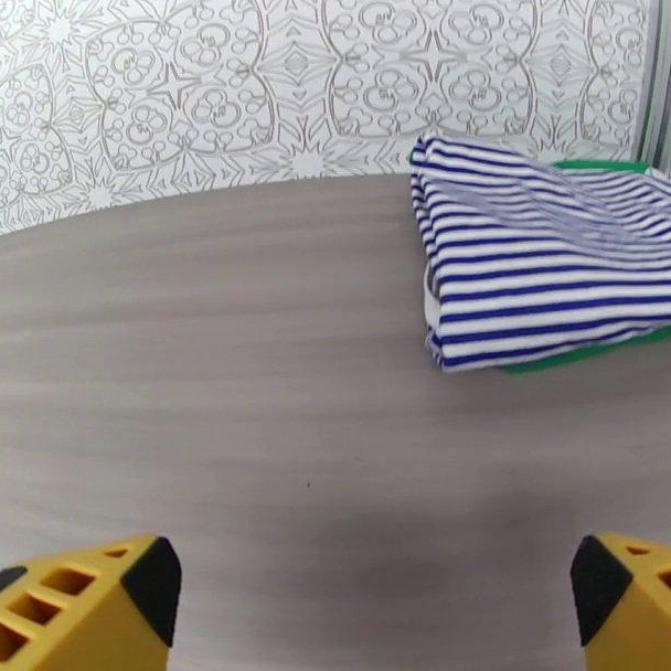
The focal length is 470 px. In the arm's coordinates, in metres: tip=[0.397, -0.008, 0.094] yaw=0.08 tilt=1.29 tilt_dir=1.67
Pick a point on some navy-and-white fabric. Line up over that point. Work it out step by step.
Navy-and-white fabric: pixel (553, 262)
Where the gripper would land: (406, 633)
Gap right in the picture ≈ 0.083 m
Gap up in the picture ≈ 0.165 m
Picture right, in the arm's axes = (cos(yaw), sin(yaw)) = (cos(0.08), sin(0.08)) = (0.997, 0.080)
Picture up, in the arm's axes = (-sin(yaw), cos(yaw)) = (-0.080, 0.997)
Move = gap right × picture right + gap up × picture up = 0.083 × (0.997, 0.080) + 0.165 × (-0.080, 0.997) = (0.070, 0.171) m
Goal = tip + move = (0.397, -0.008) + (0.070, 0.171) = (0.467, 0.163) m
Length of the move = √(0.070² + 0.171²) = 0.185 m
Already lined up (within 0.02 m)? 0.185 ≥ 0.02, so no
